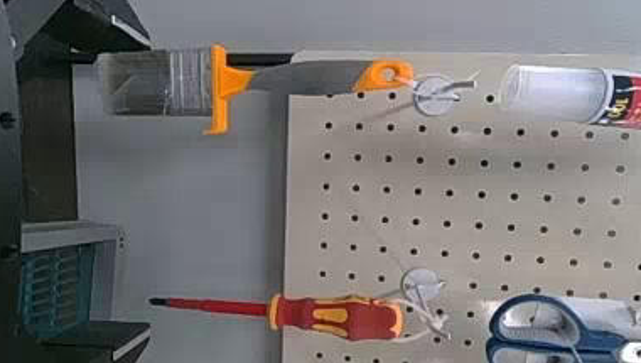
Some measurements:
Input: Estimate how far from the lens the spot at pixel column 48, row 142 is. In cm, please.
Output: 40.3 centimeters
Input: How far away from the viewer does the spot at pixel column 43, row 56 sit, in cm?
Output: 39.7 centimeters
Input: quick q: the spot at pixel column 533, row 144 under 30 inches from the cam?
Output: yes
